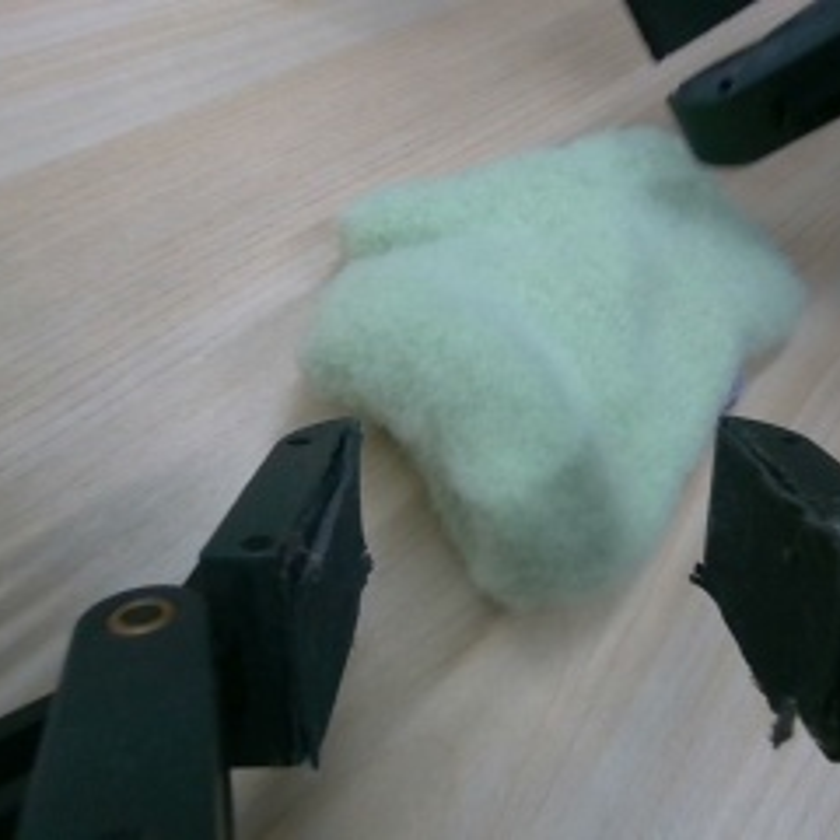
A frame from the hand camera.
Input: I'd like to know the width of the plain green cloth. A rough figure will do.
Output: 73 millimetres
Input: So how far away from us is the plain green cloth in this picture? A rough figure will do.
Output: 134 millimetres
